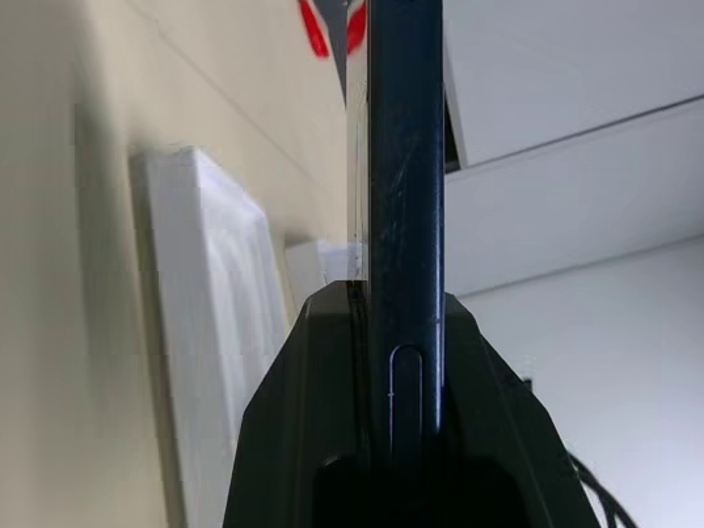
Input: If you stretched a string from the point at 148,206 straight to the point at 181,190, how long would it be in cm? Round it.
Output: 2
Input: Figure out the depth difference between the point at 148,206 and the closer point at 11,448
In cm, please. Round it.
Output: 9
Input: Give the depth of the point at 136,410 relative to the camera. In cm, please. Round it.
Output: 17
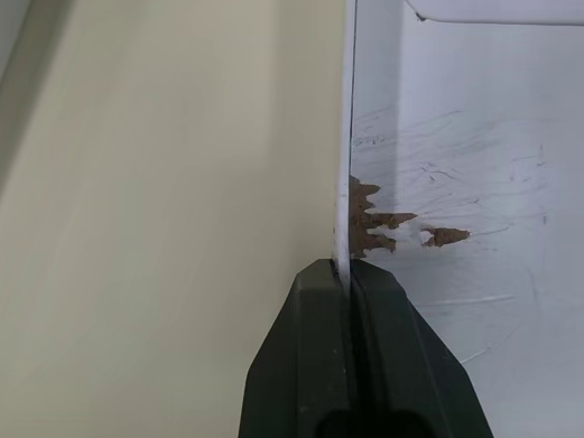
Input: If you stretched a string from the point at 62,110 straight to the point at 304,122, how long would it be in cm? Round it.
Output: 7
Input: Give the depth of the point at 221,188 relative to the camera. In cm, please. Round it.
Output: 12
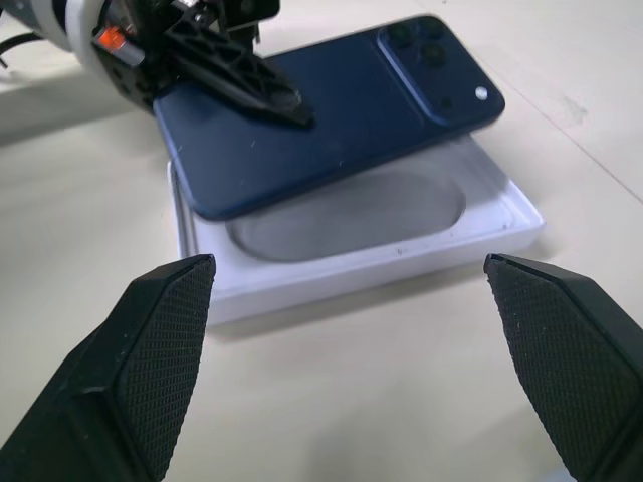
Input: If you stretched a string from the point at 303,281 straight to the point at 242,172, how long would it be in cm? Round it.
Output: 6
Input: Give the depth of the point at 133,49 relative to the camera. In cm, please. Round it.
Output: 17
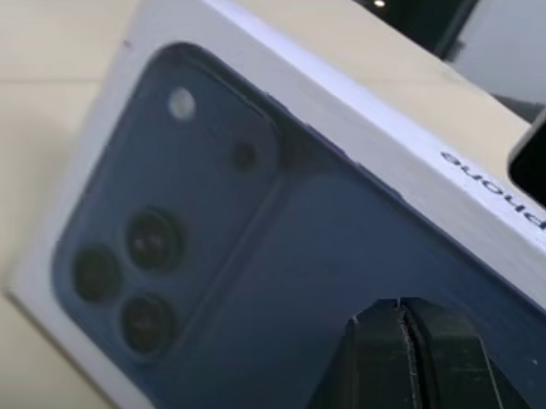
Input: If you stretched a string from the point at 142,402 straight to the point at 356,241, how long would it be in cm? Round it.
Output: 7
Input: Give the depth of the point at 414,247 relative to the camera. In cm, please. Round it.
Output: 11
